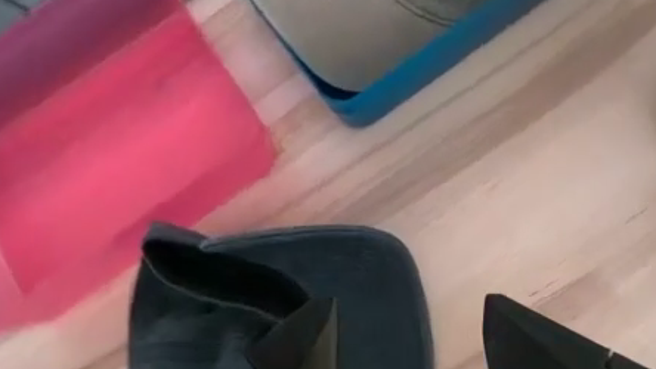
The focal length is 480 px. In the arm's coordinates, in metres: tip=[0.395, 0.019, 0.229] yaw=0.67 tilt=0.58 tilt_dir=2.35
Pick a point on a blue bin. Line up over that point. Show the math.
Blue bin: at (362, 107)
Spot straight below the gripper: (409, 337)
Gap right in the image ≈ -0.028 m
Gap up in the image ≈ 0.153 m
Image right, in the arm's axes = (cos(yaw), sin(yaw)) = (cos(0.67), sin(0.67)) = (0.784, 0.621)
Image up, in the arm's axes = (-sin(yaw), cos(yaw)) = (-0.621, 0.784)
Move = gap right × image right + gap up × image up = -0.028 × (0.784, 0.621) + 0.153 × (-0.621, 0.784) = (-0.117, 0.103) m
Target = tip + move = (0.395, 0.019) + (-0.117, 0.103) = (0.278, 0.122) m
Length of the move = √((-0.117)² + 0.103²) = 0.156 m
Lined up before moving (within 0.02 m)? 0.156 ≥ 0.02, so no
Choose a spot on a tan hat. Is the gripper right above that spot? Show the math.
Tan hat: at (356, 16)
Spot straight below the gripper: (409, 337)
Gap right in the image ≈ -0.030 m
Gap up in the image ≈ 0.214 m
Image right, in the arm's axes = (cos(yaw), sin(yaw)) = (cos(0.67), sin(0.67)) = (0.784, 0.621)
Image up, in the arm's axes = (-sin(yaw), cos(yaw)) = (-0.621, 0.784)
Move = gap right × image right + gap up × image up = -0.030 × (0.784, 0.621) + 0.214 × (-0.621, 0.784) = (-0.156, 0.149) m
Target = tip + move = (0.395, 0.019) + (-0.156, 0.149) = (0.239, 0.168) m
Length of the move = √((-0.156)² + 0.149²) = 0.216 m
Lined up (within 0.02 m)? 0.216 ≥ 0.02, so no
